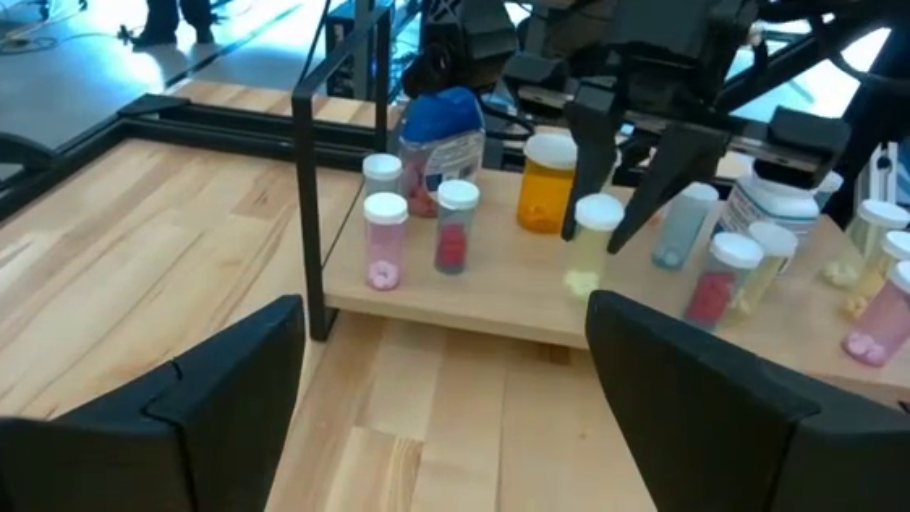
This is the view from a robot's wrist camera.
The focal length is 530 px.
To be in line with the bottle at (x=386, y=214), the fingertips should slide 2 centimeters to the left.
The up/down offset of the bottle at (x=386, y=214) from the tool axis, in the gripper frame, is 5 centimeters down.
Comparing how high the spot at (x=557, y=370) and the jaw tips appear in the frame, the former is lower.
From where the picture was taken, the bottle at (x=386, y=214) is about 31 centimeters away.
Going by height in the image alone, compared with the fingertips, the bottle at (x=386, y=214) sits higher.
